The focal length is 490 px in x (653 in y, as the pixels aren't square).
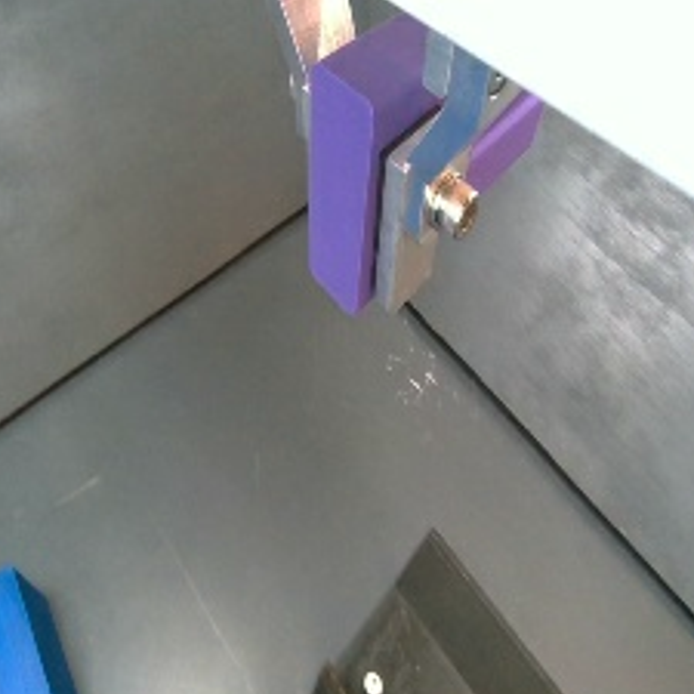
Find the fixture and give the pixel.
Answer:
(461, 680)

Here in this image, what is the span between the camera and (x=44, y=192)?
13.50 inches

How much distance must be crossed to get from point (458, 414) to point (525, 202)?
14.3 centimetres

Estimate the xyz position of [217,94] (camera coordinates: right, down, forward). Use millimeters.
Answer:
(-112, -164, 413)

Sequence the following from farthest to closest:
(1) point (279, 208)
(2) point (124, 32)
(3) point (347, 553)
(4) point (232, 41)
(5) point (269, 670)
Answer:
(1) point (279, 208), (4) point (232, 41), (2) point (124, 32), (3) point (347, 553), (5) point (269, 670)

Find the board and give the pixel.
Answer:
[7, 680]

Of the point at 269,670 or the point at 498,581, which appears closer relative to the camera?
the point at 269,670

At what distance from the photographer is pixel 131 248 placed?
1.253ft

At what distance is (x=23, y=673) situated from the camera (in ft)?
0.781

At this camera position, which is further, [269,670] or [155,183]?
[155,183]

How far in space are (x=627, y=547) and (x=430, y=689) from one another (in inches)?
7.08

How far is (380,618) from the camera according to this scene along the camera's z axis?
31.5cm

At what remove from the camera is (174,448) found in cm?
35.5

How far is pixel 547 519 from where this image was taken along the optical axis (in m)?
0.369

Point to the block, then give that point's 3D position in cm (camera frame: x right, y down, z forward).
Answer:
(362,168), at (0.4, -3.5, 12.5)

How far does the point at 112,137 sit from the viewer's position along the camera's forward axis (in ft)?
1.202

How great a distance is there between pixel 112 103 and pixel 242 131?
0.108 metres

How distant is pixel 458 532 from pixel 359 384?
11.6cm

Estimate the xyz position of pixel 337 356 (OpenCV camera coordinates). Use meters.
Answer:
(-0.008, 0.006, 0.412)

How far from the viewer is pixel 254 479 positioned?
353 mm
